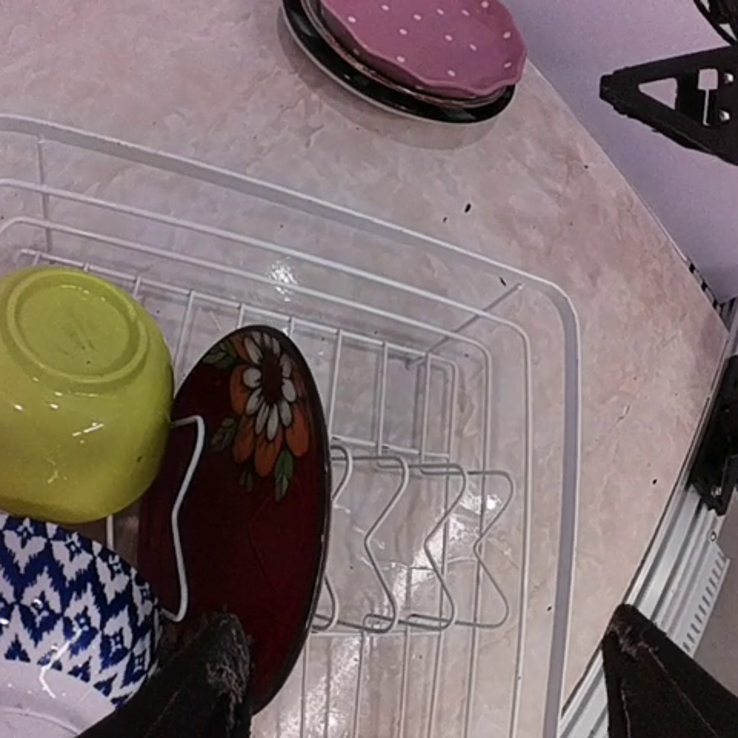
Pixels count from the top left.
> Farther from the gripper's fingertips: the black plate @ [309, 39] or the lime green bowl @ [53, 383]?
the black plate
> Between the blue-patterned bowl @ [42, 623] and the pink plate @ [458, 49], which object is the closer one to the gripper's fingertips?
the blue-patterned bowl
